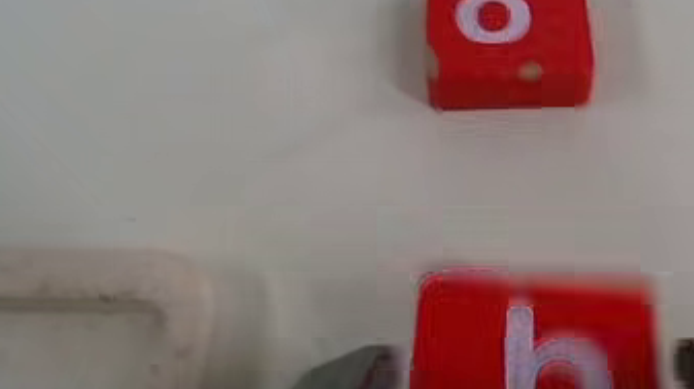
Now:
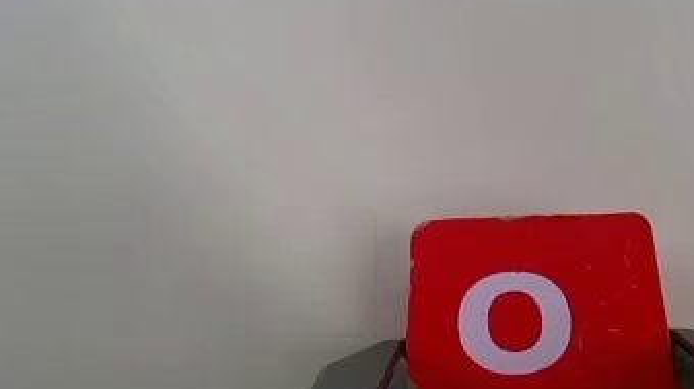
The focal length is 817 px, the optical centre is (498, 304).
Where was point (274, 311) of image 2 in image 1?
[297, 12]
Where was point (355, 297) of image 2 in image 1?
out of view
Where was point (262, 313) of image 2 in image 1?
[289, 14]
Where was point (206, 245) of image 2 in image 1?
out of view
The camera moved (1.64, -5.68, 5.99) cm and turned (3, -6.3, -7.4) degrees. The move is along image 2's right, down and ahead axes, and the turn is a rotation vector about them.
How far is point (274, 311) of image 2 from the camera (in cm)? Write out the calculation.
In image 1: (297, 12)
Lens distortion: small
Without the rotation = (297, 12) rotated by (-3, 6.3, 7.4) degrees = (427, 47)
Disparity in y = 47 - 311 = -264 px
Pixels from centre = 47 - 304 = -257 px
Depth = (focal length · move down - pixels from centre · move ahead) / disparity = (817 · (-5.68) - (-257) · 5.99) / (-264) = (-4640.56 - (-1539.43)) / (-264) = -3101.13 / (-264) = 11.7 cm
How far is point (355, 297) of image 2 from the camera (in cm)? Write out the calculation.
In image 1: out of view, so can't triangulate
Depth ≈ 11.7 cm
